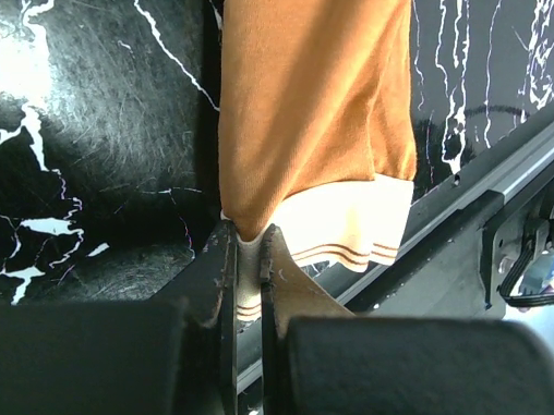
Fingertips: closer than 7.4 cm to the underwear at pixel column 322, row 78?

Yes.

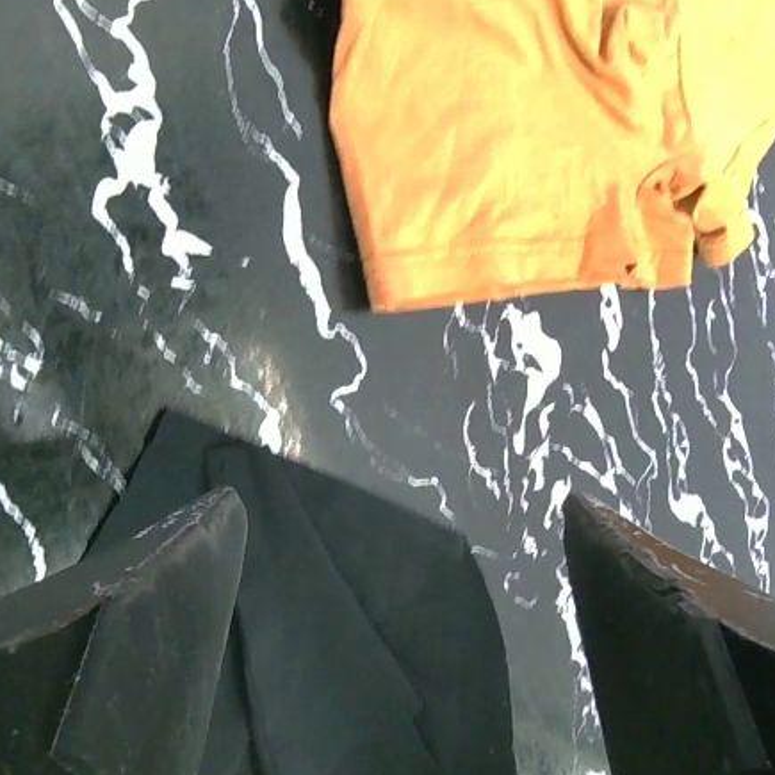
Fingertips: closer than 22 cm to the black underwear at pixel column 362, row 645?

Yes.

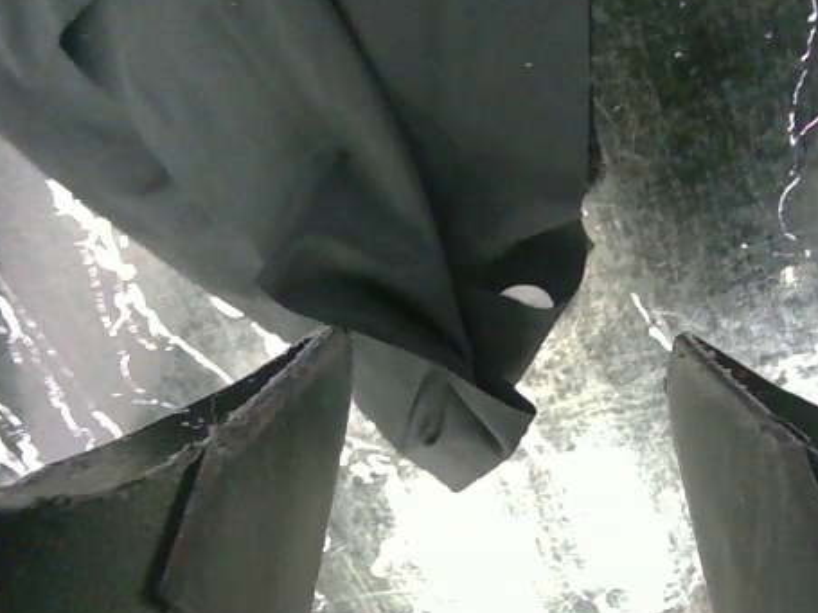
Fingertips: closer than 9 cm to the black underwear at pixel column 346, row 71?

Yes.

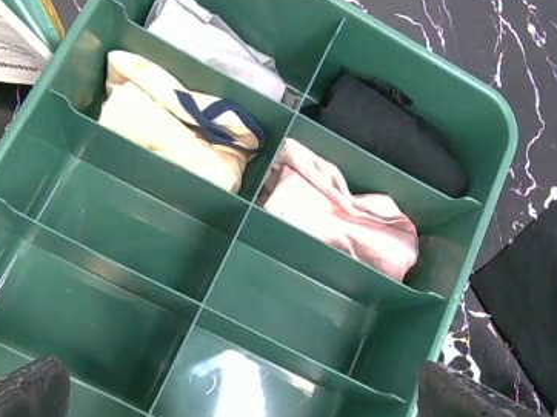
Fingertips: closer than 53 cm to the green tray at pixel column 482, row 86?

Yes.

